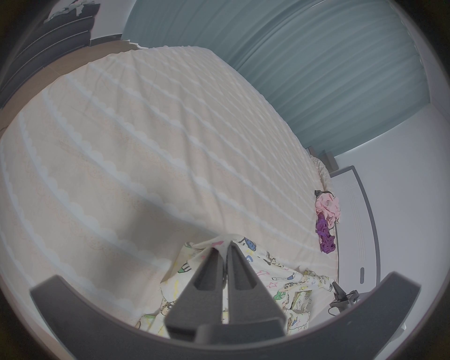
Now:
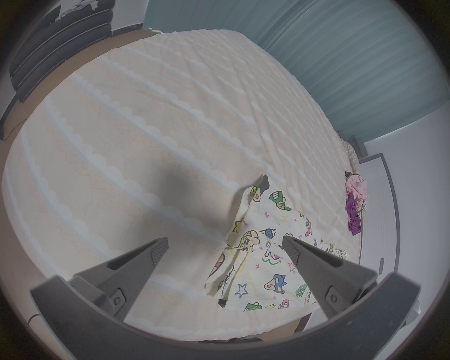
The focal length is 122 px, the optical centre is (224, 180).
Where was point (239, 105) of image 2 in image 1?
[168, 145]
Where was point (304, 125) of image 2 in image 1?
[264, 151]
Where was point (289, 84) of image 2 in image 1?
[253, 105]
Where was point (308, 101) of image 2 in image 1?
[275, 121]
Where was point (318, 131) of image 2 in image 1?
[282, 154]
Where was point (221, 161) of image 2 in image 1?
[130, 228]
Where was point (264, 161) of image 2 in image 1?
[192, 217]
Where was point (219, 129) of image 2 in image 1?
[133, 185]
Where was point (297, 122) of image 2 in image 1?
[254, 150]
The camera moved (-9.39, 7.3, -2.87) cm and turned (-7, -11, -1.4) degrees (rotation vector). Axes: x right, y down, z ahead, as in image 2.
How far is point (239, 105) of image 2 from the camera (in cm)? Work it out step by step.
In image 1: (168, 145)
Lens distortion: too large to triangulate
Depth by eye: about 24.6 cm
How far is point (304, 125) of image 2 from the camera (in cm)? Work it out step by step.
In image 1: (264, 151)
Lens distortion: too large to triangulate
Depth by eye: about 42.2 cm
